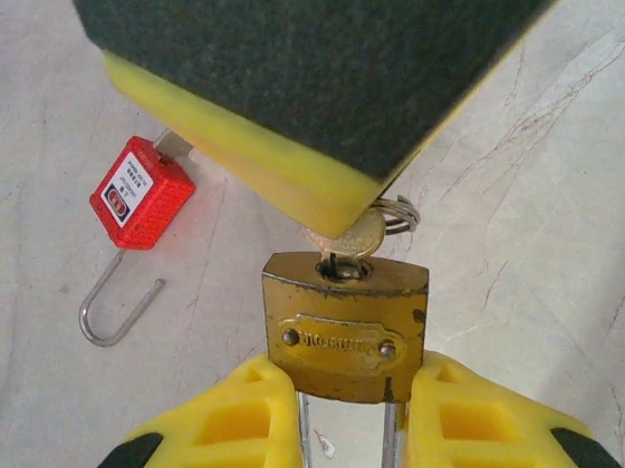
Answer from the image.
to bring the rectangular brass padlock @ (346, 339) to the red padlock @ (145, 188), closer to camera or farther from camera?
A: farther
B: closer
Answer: A
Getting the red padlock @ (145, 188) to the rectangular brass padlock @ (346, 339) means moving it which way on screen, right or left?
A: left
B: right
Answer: B
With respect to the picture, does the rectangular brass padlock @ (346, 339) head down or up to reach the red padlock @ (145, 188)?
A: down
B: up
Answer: B
